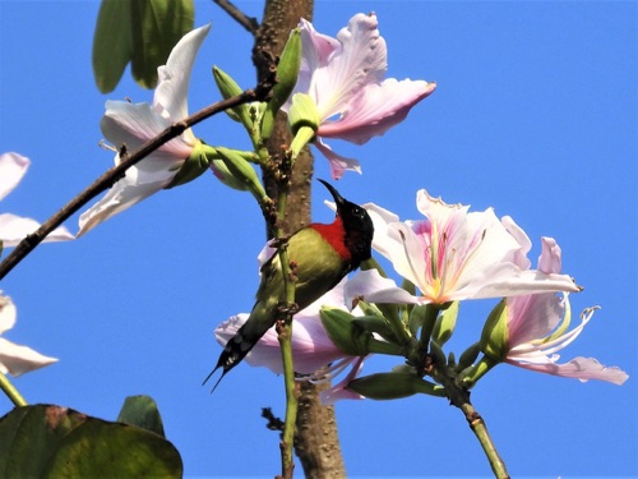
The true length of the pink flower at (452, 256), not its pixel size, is 9 cm.
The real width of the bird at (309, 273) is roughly 3 cm.
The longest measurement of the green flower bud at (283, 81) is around 4 cm.
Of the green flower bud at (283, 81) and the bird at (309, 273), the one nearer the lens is the green flower bud.
